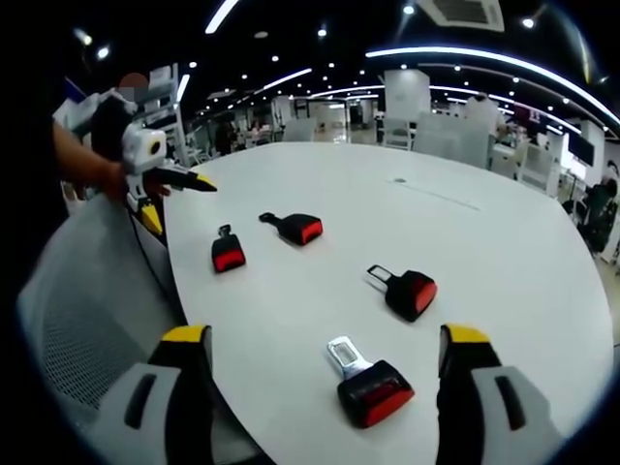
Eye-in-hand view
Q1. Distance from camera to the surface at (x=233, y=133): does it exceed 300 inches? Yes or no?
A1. no

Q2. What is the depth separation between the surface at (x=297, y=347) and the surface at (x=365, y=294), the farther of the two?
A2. 2.0 inches

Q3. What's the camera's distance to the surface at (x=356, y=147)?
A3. 44.9 inches

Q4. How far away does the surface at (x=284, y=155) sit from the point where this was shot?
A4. 42.9 inches

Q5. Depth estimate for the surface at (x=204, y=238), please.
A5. 14.9 inches

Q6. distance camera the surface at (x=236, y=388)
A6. 5.6 inches

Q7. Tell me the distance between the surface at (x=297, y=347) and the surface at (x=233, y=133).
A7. 231.7 inches

